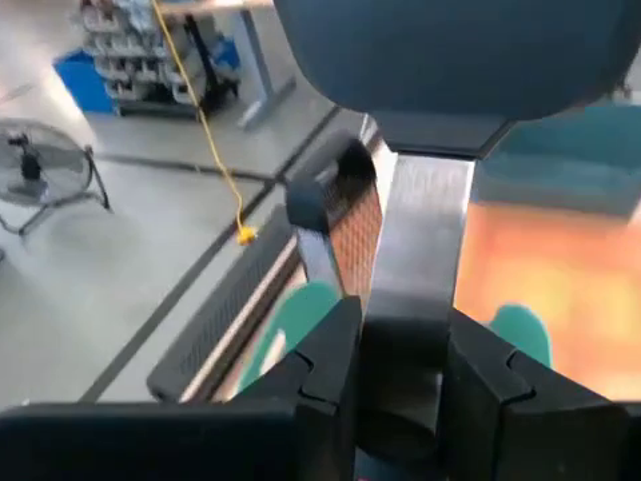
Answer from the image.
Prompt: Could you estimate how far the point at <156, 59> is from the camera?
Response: 2.95 m

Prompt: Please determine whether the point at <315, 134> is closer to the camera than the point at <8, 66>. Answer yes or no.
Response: yes

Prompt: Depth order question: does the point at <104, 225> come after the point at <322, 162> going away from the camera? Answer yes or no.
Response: yes

